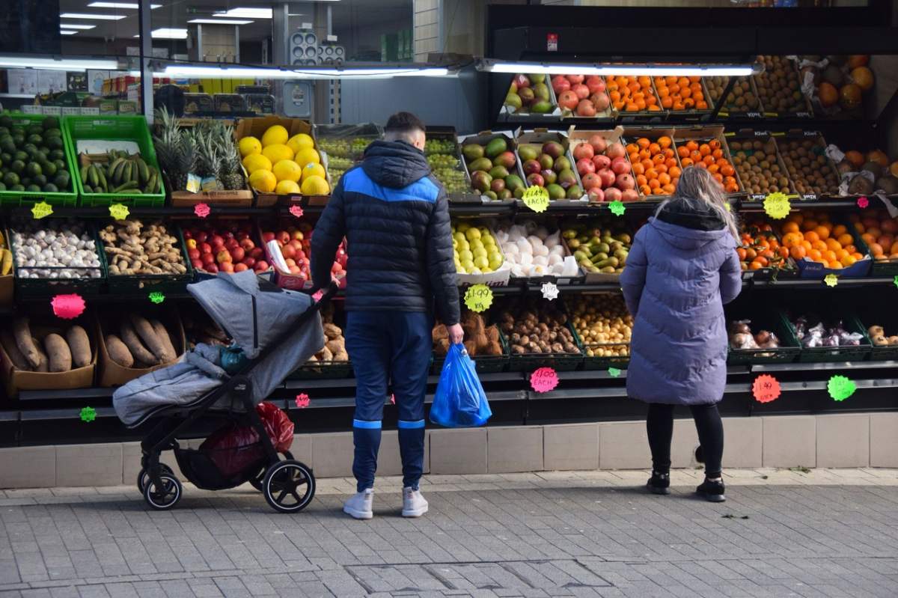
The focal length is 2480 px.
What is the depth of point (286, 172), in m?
14.897
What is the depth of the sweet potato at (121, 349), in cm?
1382.0
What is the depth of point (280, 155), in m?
15.147
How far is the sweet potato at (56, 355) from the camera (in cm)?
1360.6
